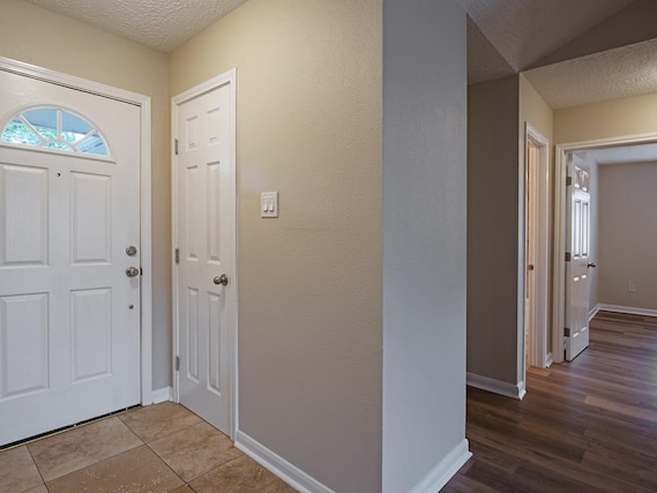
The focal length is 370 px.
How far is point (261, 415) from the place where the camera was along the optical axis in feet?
6.36

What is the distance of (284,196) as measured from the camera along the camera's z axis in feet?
5.91

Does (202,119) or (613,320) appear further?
(613,320)

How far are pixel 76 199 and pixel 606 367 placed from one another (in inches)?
175

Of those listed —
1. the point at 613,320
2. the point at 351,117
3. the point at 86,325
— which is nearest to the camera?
the point at 351,117

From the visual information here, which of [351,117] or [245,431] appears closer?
[351,117]

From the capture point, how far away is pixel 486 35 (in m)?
2.27

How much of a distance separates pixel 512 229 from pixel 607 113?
5.36 ft

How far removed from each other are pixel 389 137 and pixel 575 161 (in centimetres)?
310

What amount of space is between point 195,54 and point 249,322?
1716 millimetres

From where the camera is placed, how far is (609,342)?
4297mm

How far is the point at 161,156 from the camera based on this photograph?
2548mm

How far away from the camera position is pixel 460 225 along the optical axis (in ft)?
6.63

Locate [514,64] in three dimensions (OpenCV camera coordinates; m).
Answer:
(1.30, -1.28, 2.65)

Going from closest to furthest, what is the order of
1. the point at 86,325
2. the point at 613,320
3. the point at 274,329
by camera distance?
1. the point at 274,329
2. the point at 86,325
3. the point at 613,320

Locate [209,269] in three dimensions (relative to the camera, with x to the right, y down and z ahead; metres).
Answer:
(-0.73, 0.14, 2.25)

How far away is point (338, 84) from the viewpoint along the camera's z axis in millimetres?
1564

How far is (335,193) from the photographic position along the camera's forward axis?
1.59 meters

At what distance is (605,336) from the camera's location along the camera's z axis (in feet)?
14.9

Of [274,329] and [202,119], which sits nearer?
[274,329]

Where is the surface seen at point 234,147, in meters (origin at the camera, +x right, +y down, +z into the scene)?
(-0.52, -0.55, 2.05)

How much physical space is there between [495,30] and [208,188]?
196 cm

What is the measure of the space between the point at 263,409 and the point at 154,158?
1.79 m
